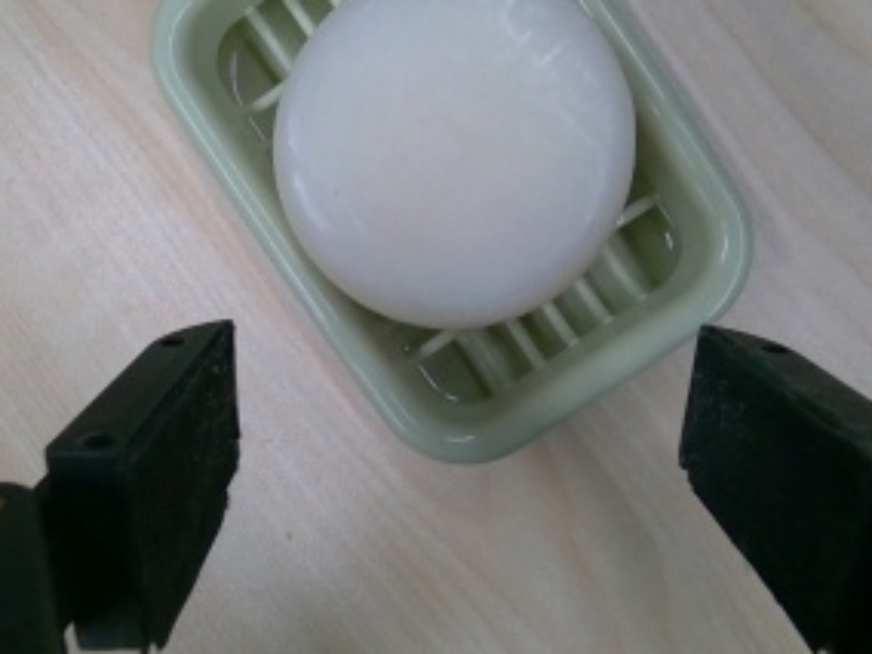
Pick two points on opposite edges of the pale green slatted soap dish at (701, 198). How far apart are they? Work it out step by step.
True size ~ 8.6 cm
Opposite edges: (272, 259), (637, 25)
Apparent size = sqrt((637 - 272)**2 + (259 - 25)**2) = 434 px
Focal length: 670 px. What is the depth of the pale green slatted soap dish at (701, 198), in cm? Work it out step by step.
Depth = focal length * true size / apparent size = 670 * 8.6 / 434 = 13.3 cm
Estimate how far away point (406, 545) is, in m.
0.175
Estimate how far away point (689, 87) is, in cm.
15.8
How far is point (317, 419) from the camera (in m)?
0.175
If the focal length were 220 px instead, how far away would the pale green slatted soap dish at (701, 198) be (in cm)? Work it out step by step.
Depth = focal length * true size / apparent size = 220 * 8.6 / 434 = 4.4 cm
